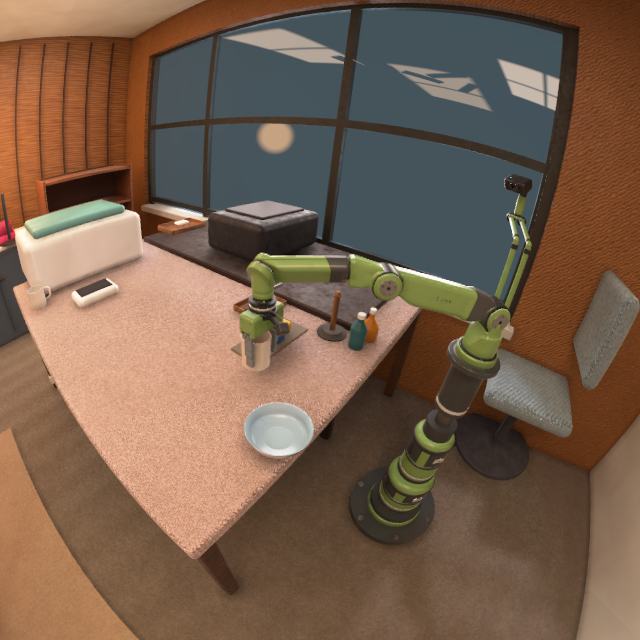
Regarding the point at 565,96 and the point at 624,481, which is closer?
the point at 565,96

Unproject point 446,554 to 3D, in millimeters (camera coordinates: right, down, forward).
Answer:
(577, 1069, 1113)

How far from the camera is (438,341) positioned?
1.797m

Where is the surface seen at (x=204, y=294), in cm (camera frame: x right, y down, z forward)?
(-51.9, -11.5, 137.9)

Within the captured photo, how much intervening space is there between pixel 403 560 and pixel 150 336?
1.401 metres

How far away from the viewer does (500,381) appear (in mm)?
1340

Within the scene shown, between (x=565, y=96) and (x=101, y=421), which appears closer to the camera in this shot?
(x=101, y=421)

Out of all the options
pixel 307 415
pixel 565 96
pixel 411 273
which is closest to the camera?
pixel 411 273

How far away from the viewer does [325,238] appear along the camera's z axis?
2.008 metres

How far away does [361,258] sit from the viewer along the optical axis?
680mm

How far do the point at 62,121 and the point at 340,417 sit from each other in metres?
3.711

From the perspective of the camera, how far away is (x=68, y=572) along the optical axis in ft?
2.445

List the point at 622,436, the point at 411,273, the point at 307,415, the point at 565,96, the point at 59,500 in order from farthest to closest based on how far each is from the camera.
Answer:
the point at 622,436 > the point at 59,500 > the point at 565,96 > the point at 307,415 > the point at 411,273

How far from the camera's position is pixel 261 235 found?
1.535 metres

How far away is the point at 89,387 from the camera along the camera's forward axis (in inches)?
31.88

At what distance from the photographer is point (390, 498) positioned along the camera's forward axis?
3.813 feet

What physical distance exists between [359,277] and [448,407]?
0.523 metres

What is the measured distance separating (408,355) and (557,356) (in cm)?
91.5

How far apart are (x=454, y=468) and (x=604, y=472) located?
3.480ft

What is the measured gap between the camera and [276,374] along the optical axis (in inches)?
39.26

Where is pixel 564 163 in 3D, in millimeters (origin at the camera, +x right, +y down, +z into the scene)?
(1120, -717, 1048)

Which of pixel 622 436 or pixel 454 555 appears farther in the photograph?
pixel 622 436

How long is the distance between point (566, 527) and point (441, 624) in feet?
3.081
